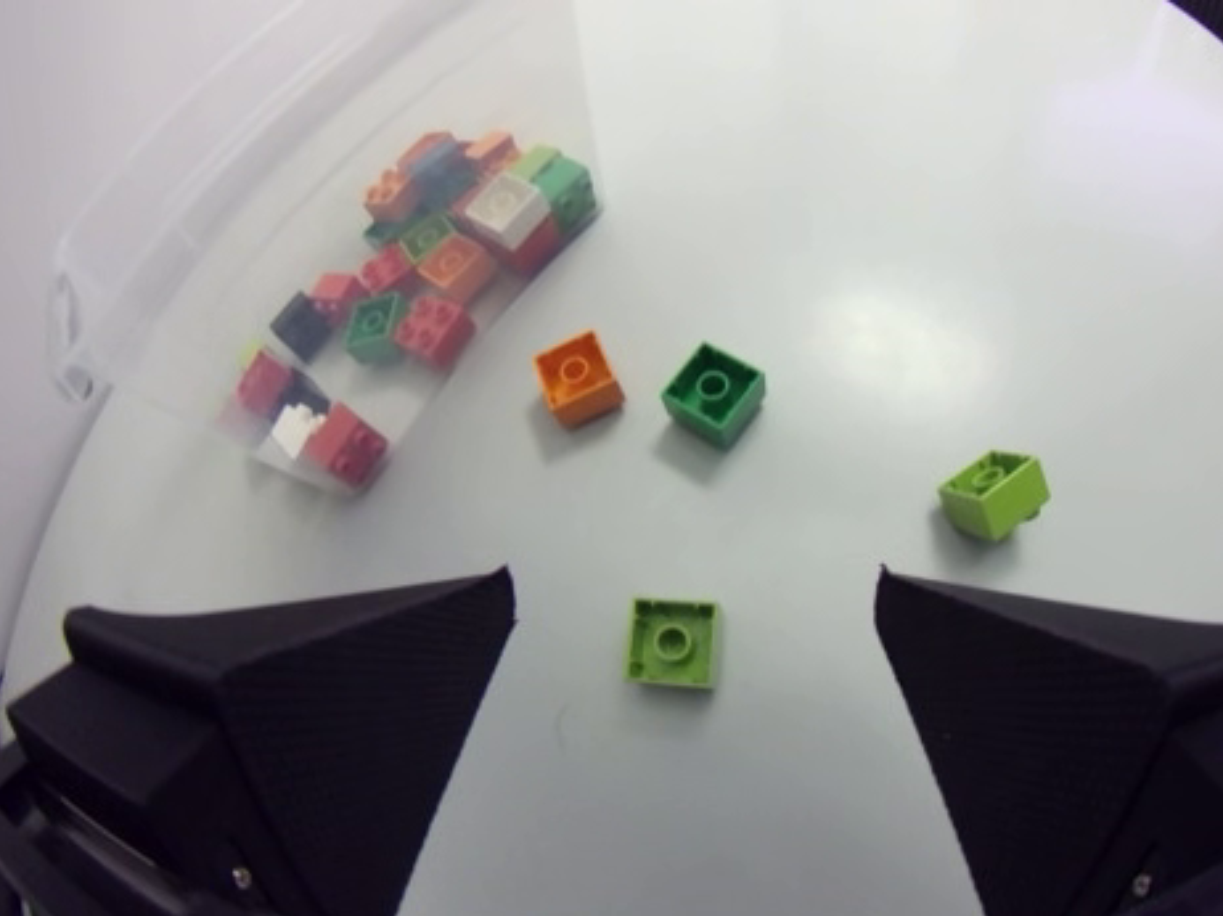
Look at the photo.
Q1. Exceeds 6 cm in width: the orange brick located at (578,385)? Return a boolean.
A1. False

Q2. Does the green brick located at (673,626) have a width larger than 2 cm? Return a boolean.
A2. True

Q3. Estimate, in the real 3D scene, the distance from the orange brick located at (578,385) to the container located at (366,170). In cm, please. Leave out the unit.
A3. 12.9

